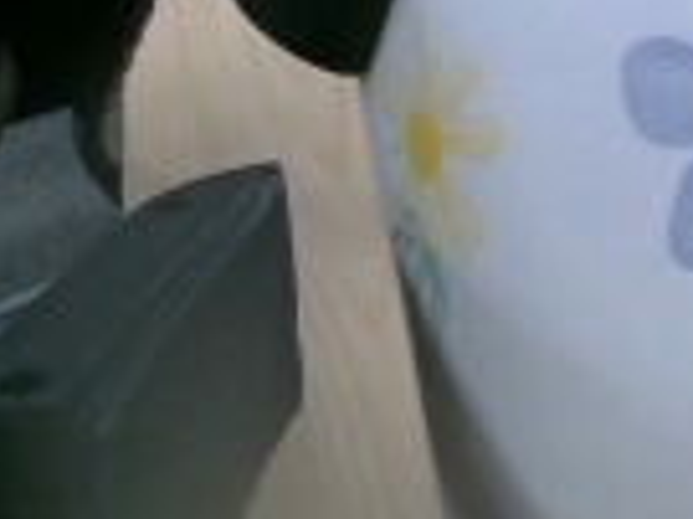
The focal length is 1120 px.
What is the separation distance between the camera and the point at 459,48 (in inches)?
3.70

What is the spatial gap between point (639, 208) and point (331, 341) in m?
0.227

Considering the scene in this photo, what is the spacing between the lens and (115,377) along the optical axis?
6.6 cm

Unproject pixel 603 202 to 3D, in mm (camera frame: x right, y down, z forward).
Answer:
(21, -4, 89)

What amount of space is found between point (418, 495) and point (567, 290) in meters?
0.183

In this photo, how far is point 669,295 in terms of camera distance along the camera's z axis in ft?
0.285

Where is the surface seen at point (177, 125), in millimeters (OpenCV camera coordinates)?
(-57, -48, 414)

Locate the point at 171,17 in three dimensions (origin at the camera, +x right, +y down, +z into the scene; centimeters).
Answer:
(-6.8, -9.9, 47.5)

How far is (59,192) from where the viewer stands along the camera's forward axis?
1.710 metres

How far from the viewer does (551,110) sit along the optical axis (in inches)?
3.55

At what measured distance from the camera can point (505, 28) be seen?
91 mm

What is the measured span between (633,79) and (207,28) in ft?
1.269

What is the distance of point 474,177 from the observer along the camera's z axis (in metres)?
0.095

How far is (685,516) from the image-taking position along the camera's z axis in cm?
8.8

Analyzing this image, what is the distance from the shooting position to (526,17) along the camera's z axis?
0.090 m
